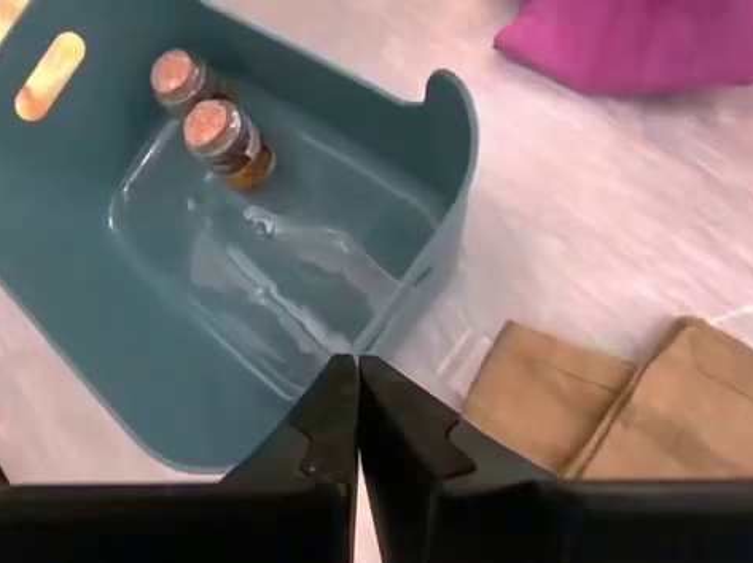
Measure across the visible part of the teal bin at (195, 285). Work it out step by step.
Actual span: about 20.5 cm
Opposite edges: (35, 321), (335, 69)
Span in the image = sqrt((335 - 35)^2 + (321 - 69)^2) = 392 px
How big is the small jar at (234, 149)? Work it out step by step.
Actual span: about 6.0 cm
Opposite edges: (193, 108), (264, 179)
Span in the image = sqrt((264 - 193)^2 + (179 - 108)^2) = 100 px
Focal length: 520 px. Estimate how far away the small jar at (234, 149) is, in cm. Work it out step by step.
Depth = focal length * actual span / span in the image = 520 * 6.0 / 100 = 31.2 cm
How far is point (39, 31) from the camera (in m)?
0.295
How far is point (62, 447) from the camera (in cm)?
36.9
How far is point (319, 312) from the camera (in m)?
0.308
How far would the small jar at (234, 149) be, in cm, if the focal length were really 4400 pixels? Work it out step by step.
Depth = focal length * actual span / span in the image = 4400 * 6.0 / 100 = 264.0 cm
